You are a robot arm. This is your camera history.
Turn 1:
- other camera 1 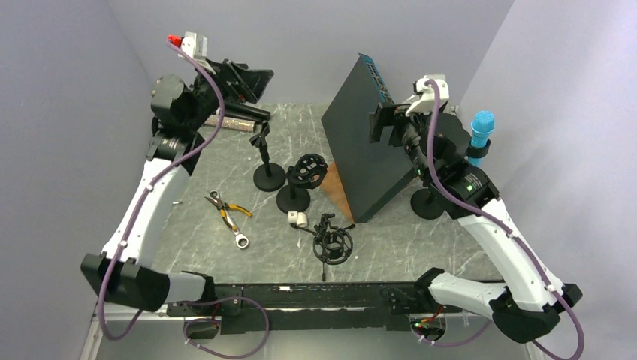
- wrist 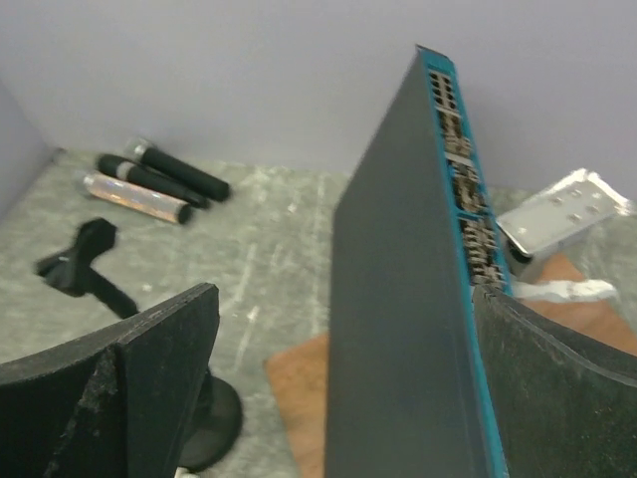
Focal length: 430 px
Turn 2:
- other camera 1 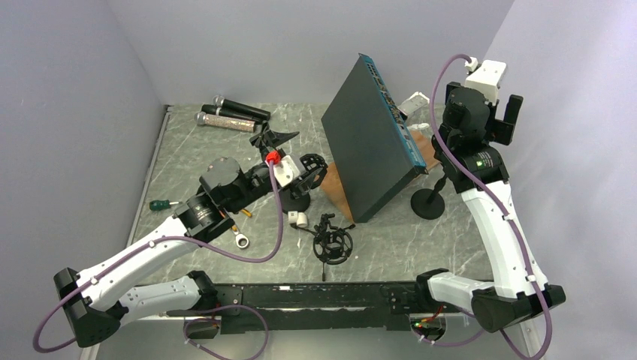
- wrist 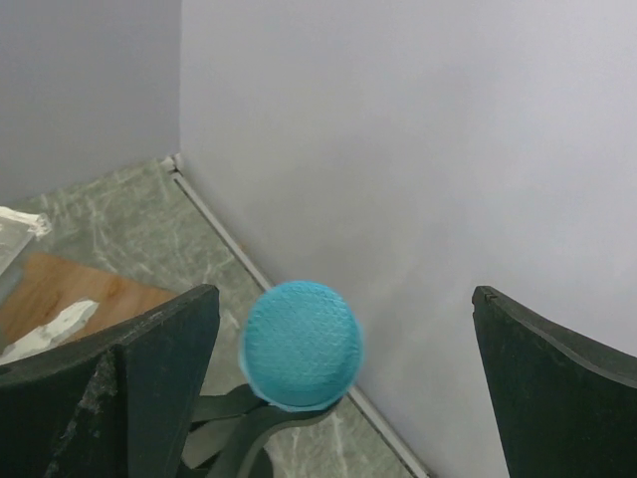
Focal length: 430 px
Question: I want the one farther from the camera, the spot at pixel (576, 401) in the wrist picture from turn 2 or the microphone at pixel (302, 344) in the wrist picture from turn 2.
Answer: the microphone at pixel (302, 344) in the wrist picture from turn 2

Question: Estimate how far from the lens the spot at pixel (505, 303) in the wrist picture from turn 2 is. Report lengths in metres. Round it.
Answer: 0.12 m

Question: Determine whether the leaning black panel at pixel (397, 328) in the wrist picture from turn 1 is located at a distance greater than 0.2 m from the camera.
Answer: yep

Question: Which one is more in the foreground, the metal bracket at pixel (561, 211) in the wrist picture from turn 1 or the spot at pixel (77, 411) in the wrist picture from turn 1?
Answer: the spot at pixel (77, 411) in the wrist picture from turn 1

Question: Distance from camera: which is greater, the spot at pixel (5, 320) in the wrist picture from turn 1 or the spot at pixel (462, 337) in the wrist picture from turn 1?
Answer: the spot at pixel (5, 320) in the wrist picture from turn 1

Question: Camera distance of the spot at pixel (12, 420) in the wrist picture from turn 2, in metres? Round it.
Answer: 0.07 m

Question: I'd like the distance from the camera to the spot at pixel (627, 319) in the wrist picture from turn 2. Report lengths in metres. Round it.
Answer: 0.30 m

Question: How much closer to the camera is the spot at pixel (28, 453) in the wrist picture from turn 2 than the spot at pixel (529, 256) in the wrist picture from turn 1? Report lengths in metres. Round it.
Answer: 0.24 m

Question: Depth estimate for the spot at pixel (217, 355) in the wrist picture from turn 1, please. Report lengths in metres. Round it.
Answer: 0.59 m

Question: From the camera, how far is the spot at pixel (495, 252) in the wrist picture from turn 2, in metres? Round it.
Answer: 0.36 m

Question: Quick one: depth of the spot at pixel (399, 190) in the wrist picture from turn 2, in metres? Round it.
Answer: 0.41 m

